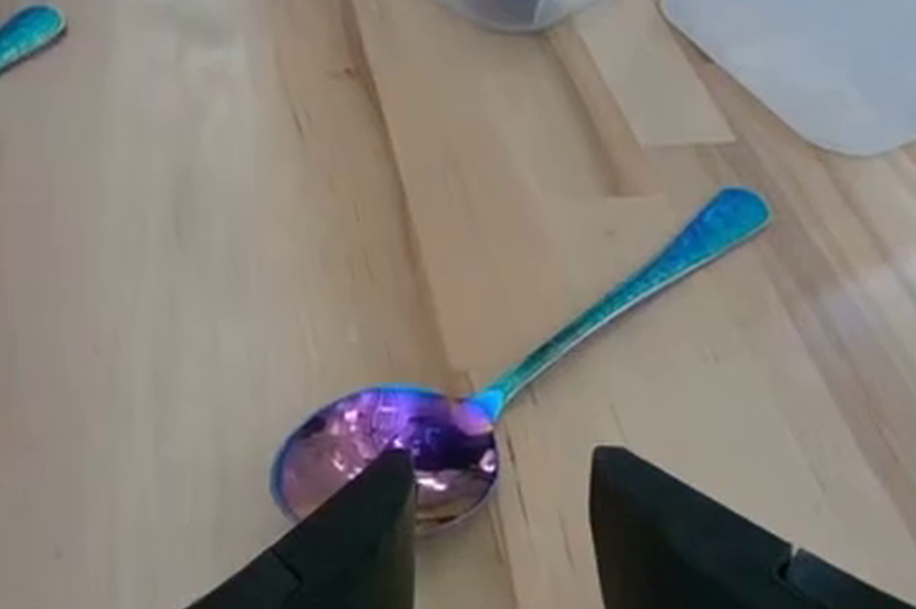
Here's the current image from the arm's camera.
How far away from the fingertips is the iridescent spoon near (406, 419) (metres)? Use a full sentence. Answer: From the end effector fingertips to the iridescent spoon near (406, 419) it is 0.088 metres.
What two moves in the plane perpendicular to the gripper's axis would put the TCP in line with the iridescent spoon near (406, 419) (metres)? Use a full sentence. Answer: The in-plane displacement from the gripper axis to the iridescent spoon near (406, 419) amounts to 0.018 metres left and 0.031 metres down.
